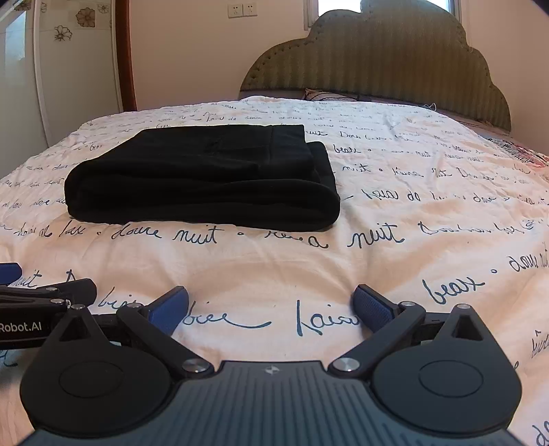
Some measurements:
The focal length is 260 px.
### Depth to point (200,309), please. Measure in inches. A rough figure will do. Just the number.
5

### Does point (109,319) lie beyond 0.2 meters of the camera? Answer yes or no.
No

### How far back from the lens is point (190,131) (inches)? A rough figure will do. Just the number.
12

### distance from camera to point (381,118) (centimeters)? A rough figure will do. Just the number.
54

